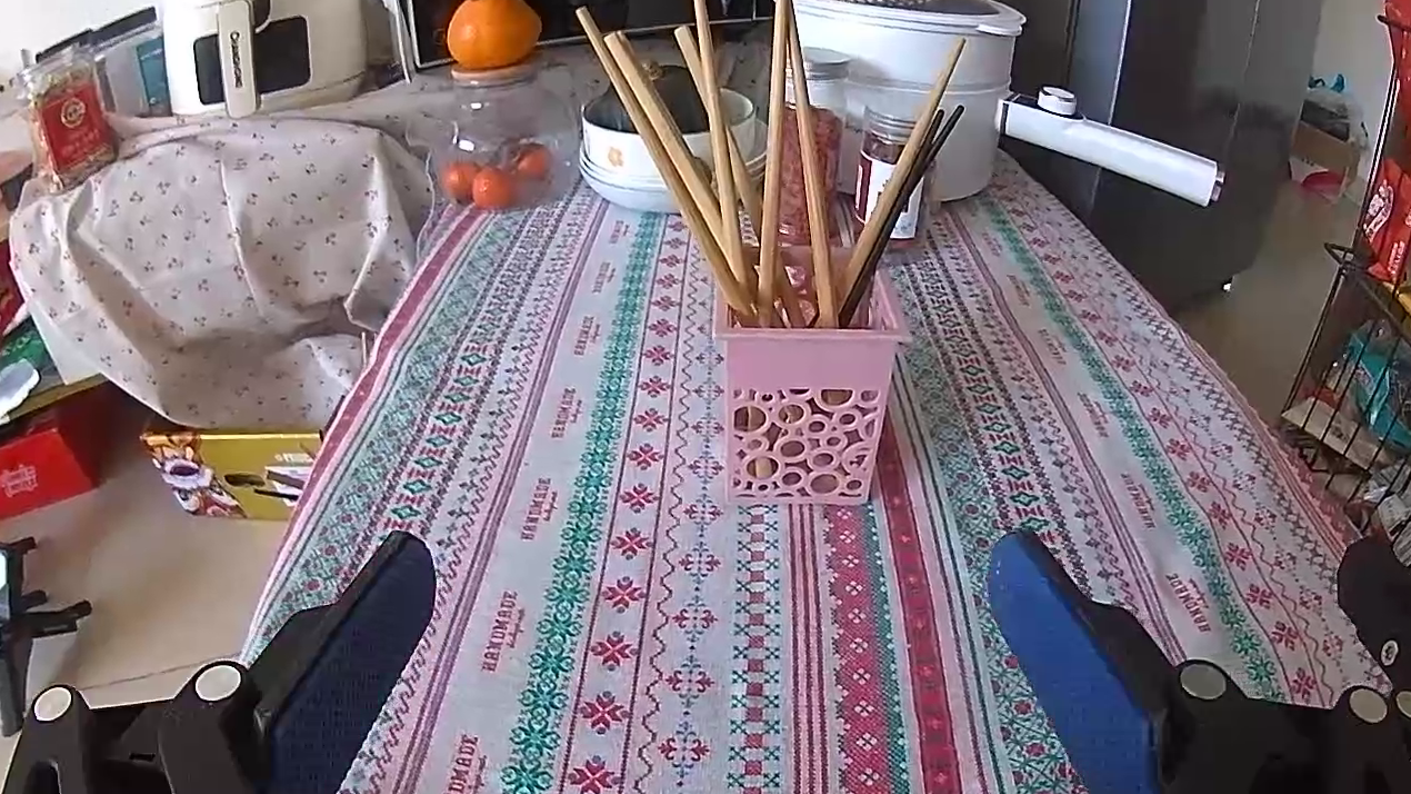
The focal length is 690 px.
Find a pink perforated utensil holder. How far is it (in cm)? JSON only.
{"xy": [804, 398], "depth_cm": 28.3}
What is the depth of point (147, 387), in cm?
55.9
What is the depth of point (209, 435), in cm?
59.5
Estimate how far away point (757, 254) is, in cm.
31.1
